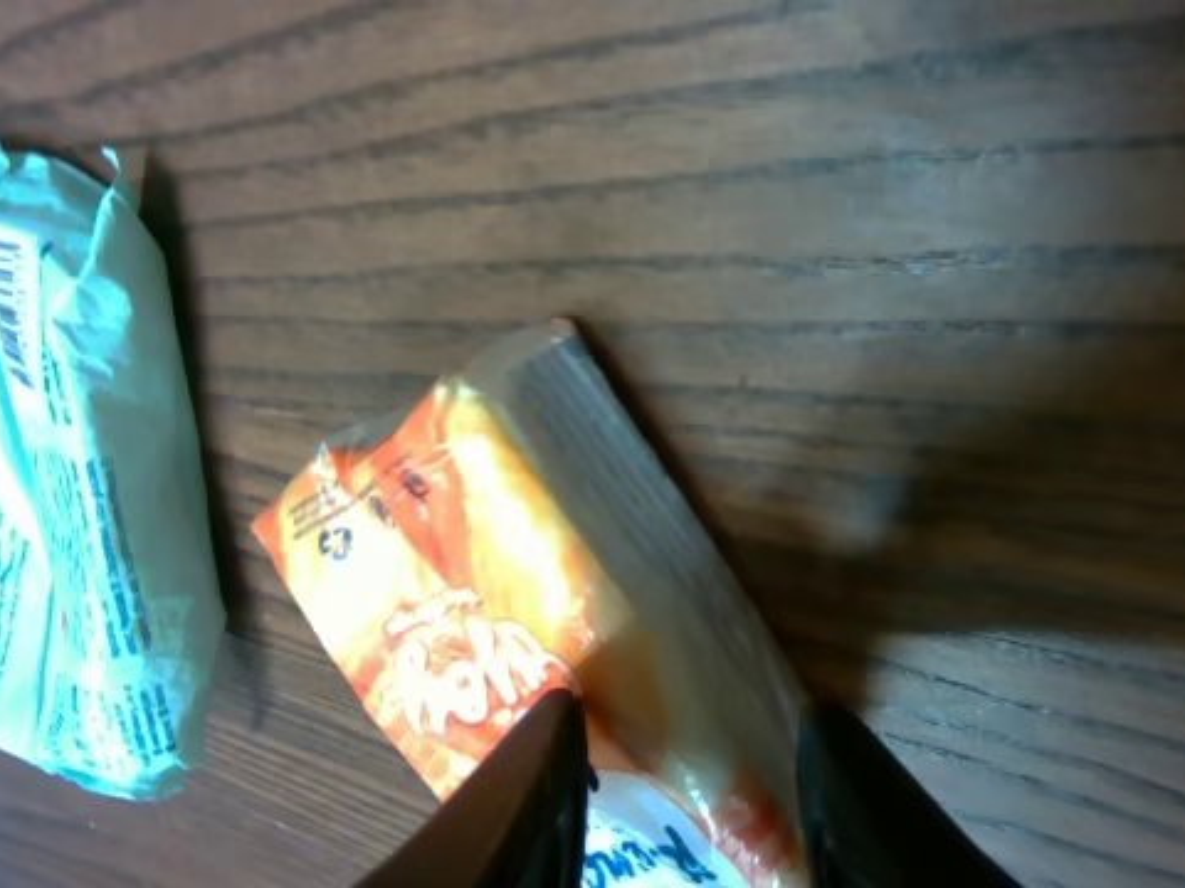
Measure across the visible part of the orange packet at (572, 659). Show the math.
Physical size: about 5.1 cm
Endpoints: (411, 763), (722, 563)
Apparent size = sqrt((722 - 411)^2 + (763 - 563)^2) = 370 px
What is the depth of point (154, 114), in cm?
12.3
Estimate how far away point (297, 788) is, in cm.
18.9
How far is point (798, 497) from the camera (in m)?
0.10
